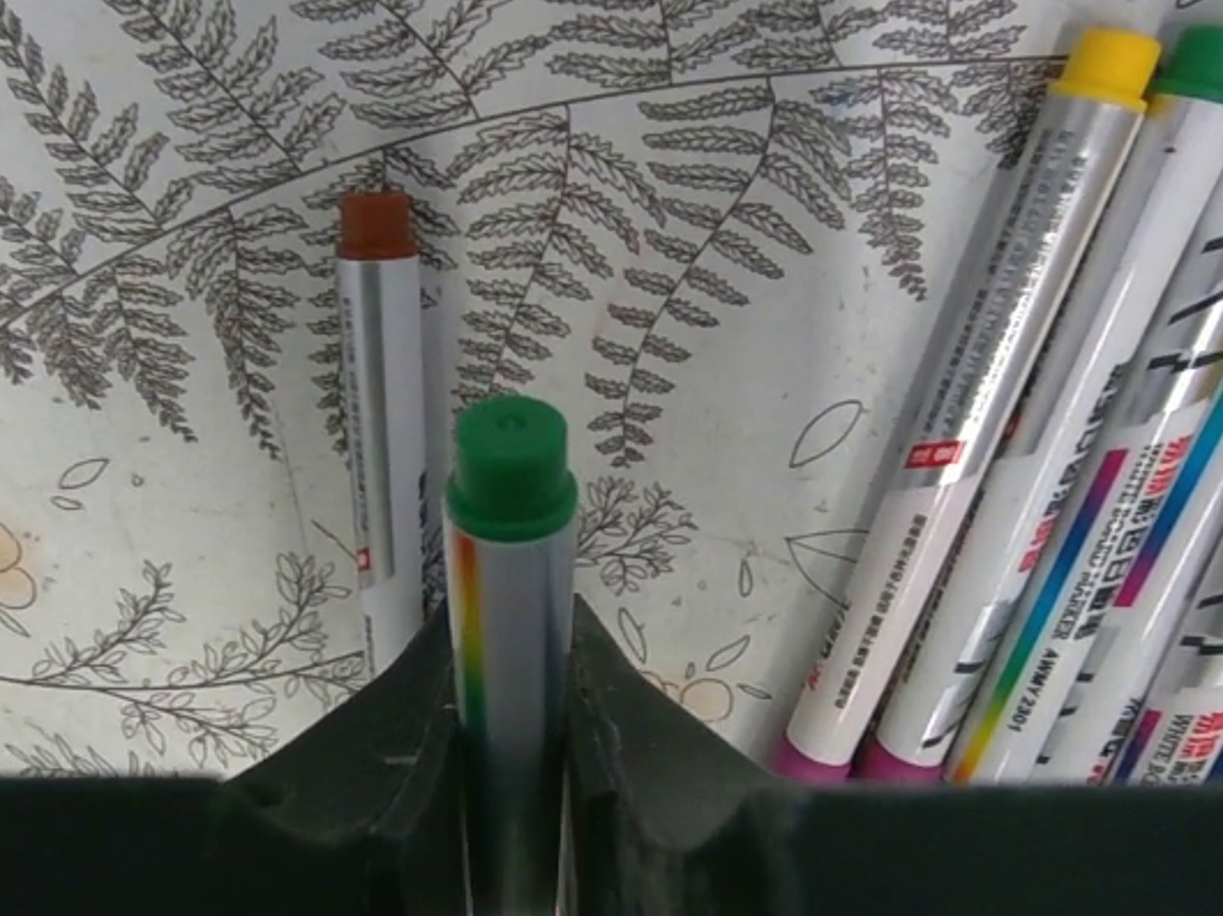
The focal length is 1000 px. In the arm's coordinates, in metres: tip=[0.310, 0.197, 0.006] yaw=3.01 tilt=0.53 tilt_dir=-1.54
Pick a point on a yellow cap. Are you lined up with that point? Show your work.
Yellow cap: pixel (1113, 56)
Spot straight below the gripper: (518, 607)
Gap right in the image ≈ 0.068 m
Gap up in the image ≈ 0.076 m
Image right, in the arm's axes = (cos(yaw), sin(yaw)) = (cos(3.01), sin(3.01)) = (-0.991, 0.131)
Image up, in the arm's axes = (-sin(yaw), cos(yaw)) = (-0.131, -0.991)
Move = gap right * image right + gap up * image up = 0.068 * (-0.991, 0.131) + 0.076 * (-0.131, -0.991) = (-0.077, -0.066) m
Goal = tip + move = (0.310, 0.197) + (-0.077, -0.066) = (0.233, 0.131) m
Length of the move = sqrt((-0.077)^2 + (-0.066)^2) = 0.101 m
Lined up (within 0.02 m)? 0.101 >= 0.02, so no
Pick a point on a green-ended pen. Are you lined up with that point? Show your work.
Green-ended pen: pixel (508, 494)
Spot straight below the gripper: (518, 607)
Gap right in the image ≈ 0.006 m
Gap up in the image ≈ 0.040 m
Image right, in the arm's axes = (cos(yaw), sin(yaw)) = (cos(3.01), sin(3.01)) = (-0.991, 0.131)
Image up, in the arm's axes = (-sin(yaw), cos(yaw)) = (-0.131, -0.991)
Move = gap right * image right + gap up * image up = 0.006 * (-0.991, 0.131) + 0.040 * (-0.131, -0.991) = (-0.011, -0.039) m
Goal = tip + move = (0.310, 0.197) + (-0.011, -0.039) = (0.299, 0.158) m
Length of the move = sqrt((-0.011)^2 + (-0.039)^2) = 0.041 m
Lined up (within 0.02 m)? 0.041 >= 0.02, so no
